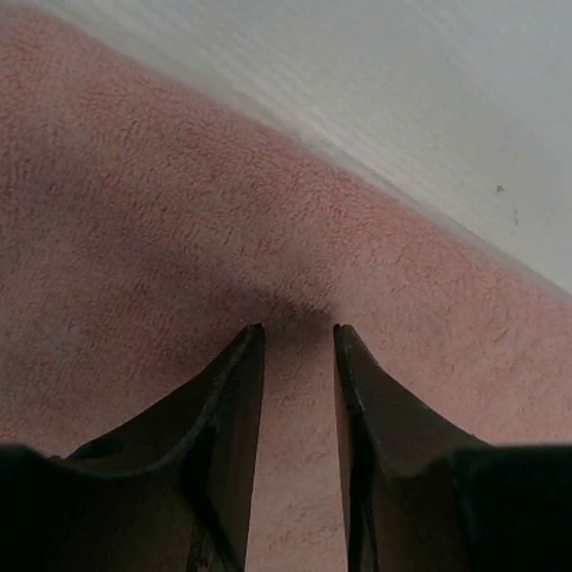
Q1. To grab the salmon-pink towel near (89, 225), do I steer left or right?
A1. Should be left.

